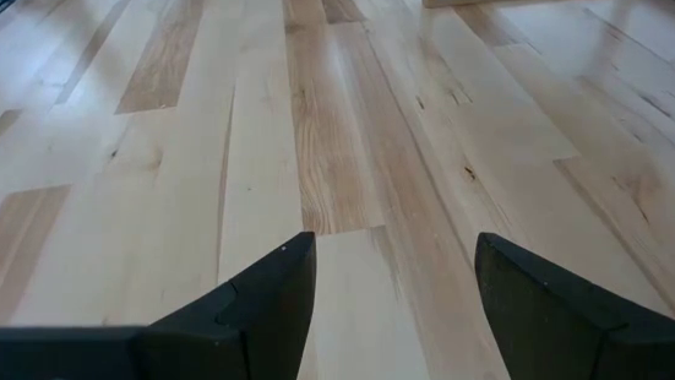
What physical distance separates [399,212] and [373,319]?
0.212 ft

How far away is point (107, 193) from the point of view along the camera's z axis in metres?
0.248

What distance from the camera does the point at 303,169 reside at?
0.822 ft

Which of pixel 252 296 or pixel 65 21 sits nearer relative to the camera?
pixel 252 296

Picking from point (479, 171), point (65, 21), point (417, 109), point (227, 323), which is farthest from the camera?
point (65, 21)

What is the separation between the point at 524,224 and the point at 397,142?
3.78 inches

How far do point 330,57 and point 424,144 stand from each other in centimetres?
14.2

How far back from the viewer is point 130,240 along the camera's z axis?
0.720 feet

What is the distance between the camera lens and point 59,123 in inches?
12.09

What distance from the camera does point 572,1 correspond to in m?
0.399

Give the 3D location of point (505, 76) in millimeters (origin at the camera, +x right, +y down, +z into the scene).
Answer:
(135, -91, 308)

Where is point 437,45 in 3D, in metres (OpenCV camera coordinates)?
(0.091, -0.130, 0.352)

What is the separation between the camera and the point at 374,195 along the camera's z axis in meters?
0.231

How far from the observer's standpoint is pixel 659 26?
1.151ft

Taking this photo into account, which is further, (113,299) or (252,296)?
(113,299)

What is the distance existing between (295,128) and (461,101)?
0.404 ft

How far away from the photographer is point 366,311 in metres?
0.180

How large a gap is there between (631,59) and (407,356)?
0.319 m

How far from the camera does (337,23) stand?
397 mm

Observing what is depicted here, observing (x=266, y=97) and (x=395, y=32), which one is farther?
(x=395, y=32)

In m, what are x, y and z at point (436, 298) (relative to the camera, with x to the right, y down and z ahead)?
(0.046, 0.050, 0.181)

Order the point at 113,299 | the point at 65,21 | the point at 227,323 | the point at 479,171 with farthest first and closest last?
1. the point at 65,21
2. the point at 479,171
3. the point at 113,299
4. the point at 227,323

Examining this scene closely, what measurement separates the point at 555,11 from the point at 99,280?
1.465ft
